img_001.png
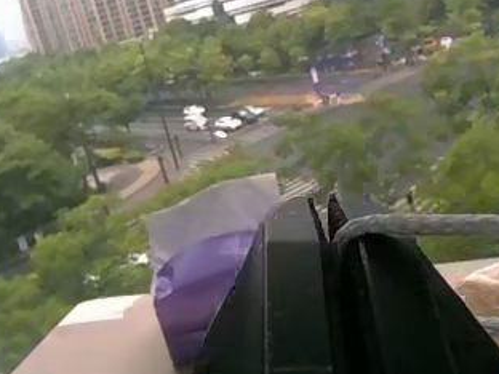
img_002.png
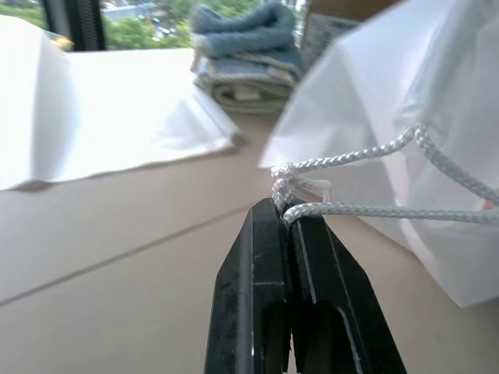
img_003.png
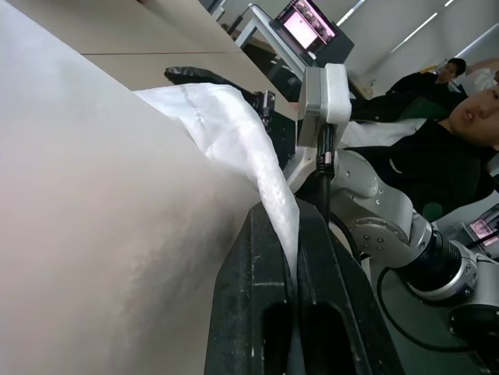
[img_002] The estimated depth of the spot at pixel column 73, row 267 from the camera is 20.6 cm.
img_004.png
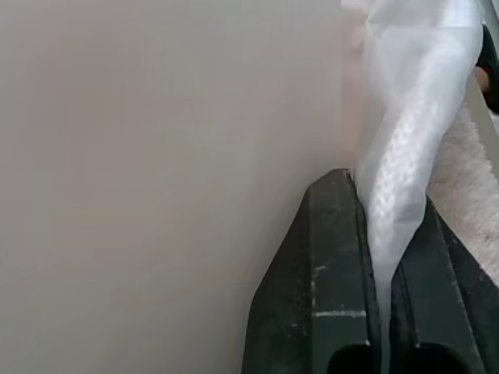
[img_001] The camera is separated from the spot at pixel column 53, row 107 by 96.9 cm.
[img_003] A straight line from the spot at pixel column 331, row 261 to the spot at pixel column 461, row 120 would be 109.0 cm long.
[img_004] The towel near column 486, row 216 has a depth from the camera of 10.1 cm.
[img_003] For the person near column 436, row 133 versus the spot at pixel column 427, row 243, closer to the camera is the spot at pixel column 427, row 243.
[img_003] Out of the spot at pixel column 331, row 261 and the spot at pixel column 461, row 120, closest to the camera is the spot at pixel column 331, row 261.
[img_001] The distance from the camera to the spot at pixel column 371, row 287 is 7.1 cm.
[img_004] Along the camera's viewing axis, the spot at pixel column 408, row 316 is 6.1 cm out.
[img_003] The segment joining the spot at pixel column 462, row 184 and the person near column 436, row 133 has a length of 17.4 cm.
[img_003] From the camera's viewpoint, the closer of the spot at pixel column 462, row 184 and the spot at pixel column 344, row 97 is the spot at pixel column 344, row 97.
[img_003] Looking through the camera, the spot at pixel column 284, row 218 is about 7.1 cm away.
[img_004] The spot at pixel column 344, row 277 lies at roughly 6.3 cm from the camera.
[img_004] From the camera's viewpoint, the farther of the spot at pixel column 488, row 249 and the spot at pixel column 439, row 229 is the spot at pixel column 488, row 249.
